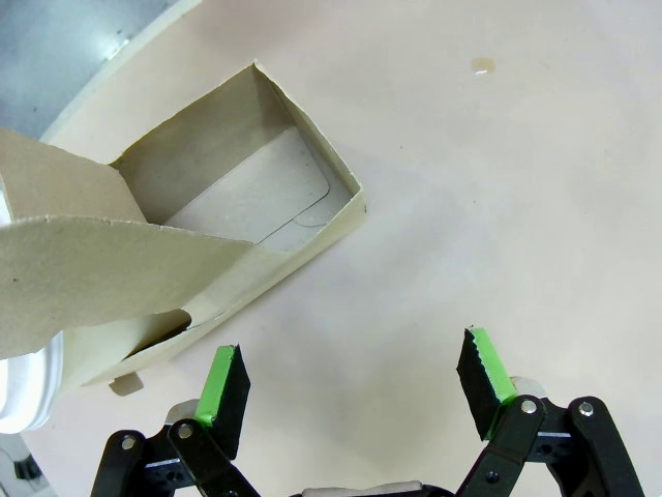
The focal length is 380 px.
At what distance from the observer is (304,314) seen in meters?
0.244

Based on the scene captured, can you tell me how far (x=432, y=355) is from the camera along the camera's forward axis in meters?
0.231

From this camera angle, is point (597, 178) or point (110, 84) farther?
point (110, 84)

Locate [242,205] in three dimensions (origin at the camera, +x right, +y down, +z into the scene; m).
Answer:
(-0.061, -0.034, 0.254)

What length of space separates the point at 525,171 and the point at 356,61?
0.143 metres

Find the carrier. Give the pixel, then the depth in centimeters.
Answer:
[238, 207], 25.4 centimeters

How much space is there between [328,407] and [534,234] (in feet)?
0.590

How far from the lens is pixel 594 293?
0.709 ft

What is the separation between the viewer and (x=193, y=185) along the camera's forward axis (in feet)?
0.786

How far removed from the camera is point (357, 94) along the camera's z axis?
0.810 ft

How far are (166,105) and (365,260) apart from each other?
7.97 inches

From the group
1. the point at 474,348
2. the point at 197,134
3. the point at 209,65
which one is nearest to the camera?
the point at 474,348

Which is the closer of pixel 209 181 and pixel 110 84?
pixel 209 181

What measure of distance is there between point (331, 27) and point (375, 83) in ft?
0.205

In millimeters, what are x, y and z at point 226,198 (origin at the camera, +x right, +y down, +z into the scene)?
(-74, -39, 256)

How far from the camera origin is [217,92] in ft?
0.559

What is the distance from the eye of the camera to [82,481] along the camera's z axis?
0.875 feet

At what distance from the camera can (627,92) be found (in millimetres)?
216
